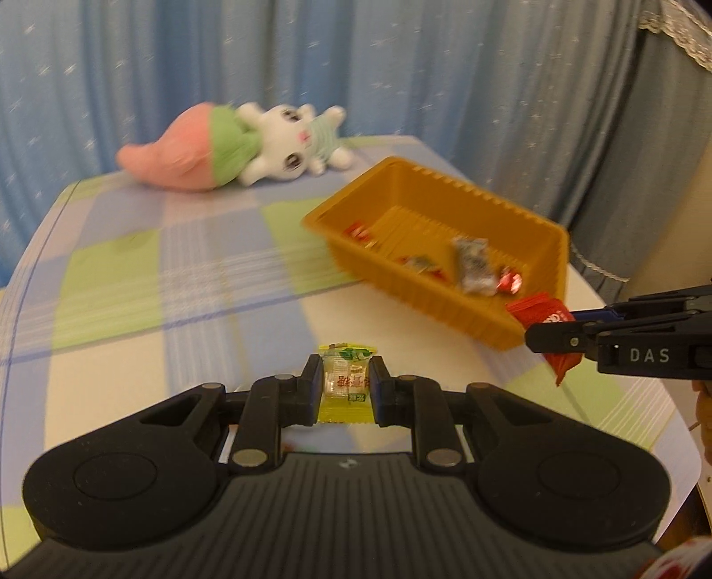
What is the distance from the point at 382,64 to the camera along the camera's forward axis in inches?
24.70

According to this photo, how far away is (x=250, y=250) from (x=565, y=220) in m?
1.33

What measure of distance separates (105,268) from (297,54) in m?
0.55

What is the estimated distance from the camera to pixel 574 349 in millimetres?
146

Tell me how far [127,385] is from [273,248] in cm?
23.2

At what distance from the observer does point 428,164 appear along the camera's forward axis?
609 millimetres

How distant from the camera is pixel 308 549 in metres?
0.04

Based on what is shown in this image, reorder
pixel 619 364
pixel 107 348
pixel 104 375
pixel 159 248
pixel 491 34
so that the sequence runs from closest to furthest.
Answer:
pixel 619 364 → pixel 104 375 → pixel 107 348 → pixel 159 248 → pixel 491 34

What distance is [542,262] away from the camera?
37.8 centimetres

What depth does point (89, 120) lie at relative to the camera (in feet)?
1.52

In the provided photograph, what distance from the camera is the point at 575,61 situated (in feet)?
2.50

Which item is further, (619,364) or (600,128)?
(600,128)

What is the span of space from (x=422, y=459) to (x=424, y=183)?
428 millimetres

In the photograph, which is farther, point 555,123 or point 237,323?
point 555,123

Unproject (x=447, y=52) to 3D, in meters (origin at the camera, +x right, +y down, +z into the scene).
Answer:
(0.259, -0.602, 0.692)

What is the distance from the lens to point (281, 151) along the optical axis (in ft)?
1.53

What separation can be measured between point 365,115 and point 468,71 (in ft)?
1.16

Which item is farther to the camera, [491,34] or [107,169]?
[491,34]

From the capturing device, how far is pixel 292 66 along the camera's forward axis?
1.891 ft

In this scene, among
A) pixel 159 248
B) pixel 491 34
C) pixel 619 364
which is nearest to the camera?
pixel 619 364

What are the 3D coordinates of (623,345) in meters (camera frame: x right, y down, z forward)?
(0.125, 0.028, 0.110)

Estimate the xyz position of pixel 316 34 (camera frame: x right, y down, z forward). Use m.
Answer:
(-0.069, -0.547, 0.581)

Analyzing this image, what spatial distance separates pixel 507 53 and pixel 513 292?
2.357 ft
